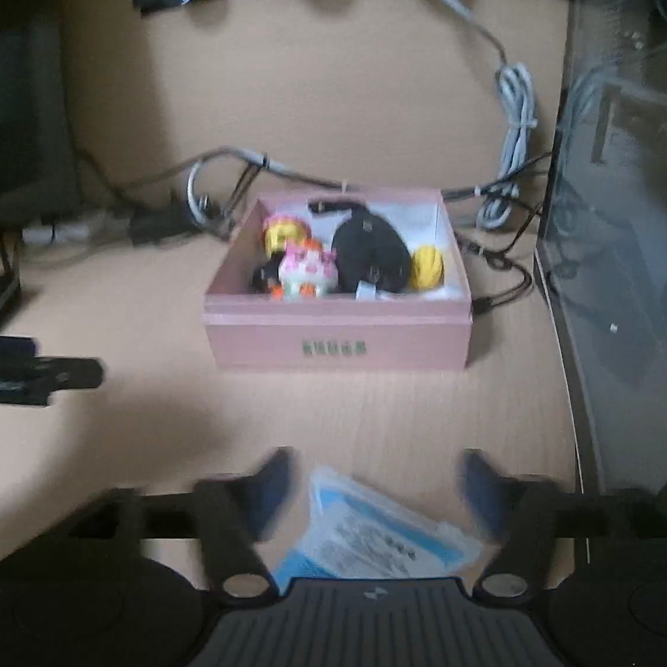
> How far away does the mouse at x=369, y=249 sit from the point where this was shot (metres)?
0.354 m
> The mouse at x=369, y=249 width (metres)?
0.063 m
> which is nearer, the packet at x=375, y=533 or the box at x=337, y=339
The packet
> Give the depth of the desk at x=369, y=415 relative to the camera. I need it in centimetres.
29.9 cm
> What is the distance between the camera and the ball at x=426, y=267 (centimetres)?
39.3 cm
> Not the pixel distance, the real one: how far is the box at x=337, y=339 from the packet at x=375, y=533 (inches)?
5.4 in
